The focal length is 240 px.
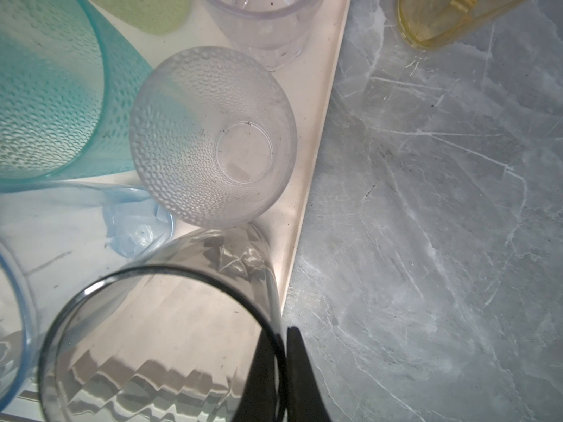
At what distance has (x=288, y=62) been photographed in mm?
191

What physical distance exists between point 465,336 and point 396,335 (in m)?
0.072

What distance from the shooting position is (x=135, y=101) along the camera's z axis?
10.3cm

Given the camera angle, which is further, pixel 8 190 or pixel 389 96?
pixel 389 96

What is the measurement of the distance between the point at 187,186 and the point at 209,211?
15 mm

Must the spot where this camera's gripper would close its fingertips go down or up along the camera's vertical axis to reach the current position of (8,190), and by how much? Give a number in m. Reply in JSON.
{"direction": "up", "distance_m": 0.055}

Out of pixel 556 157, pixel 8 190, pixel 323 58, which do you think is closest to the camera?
pixel 8 190

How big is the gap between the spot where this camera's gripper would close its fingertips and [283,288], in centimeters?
12.7

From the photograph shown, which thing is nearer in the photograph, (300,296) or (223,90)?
(223,90)

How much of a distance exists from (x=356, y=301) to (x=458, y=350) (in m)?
0.120

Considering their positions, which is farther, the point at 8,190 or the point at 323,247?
the point at 323,247

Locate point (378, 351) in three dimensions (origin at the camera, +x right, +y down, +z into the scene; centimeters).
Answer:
(9.8, 13.3, 24.1)

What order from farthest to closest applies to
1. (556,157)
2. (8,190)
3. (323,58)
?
(556,157) → (323,58) → (8,190)

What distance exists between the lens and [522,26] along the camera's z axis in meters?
0.196

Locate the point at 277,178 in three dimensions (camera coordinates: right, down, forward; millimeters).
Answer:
(-2, -14, 112)

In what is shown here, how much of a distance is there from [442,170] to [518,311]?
161 mm

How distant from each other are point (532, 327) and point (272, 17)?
1.156ft

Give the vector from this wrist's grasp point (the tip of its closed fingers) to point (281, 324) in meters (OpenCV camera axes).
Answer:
(-0.001, -0.004, 0.003)

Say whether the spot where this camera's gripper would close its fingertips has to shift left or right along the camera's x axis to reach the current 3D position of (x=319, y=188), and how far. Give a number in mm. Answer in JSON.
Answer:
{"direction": "right", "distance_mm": 34}

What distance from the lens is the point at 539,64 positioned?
20.1 cm

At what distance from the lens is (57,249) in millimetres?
93

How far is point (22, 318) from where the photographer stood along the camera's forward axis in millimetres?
77

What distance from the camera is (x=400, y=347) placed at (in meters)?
0.241

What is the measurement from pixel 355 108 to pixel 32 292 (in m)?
0.221

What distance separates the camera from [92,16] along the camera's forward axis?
0.086 metres

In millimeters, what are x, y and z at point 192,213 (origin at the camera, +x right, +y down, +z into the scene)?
(-42, 1, 114)

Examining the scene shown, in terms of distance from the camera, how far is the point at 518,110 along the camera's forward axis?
207 mm
